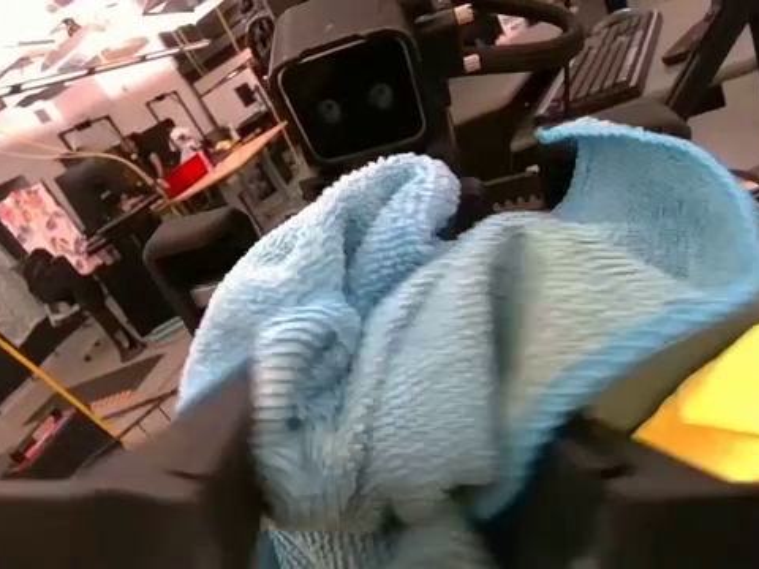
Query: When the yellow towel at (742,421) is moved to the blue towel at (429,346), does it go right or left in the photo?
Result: left
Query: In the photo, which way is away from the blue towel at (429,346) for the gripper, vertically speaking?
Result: down
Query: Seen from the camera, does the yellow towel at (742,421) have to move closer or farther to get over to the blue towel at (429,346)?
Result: closer
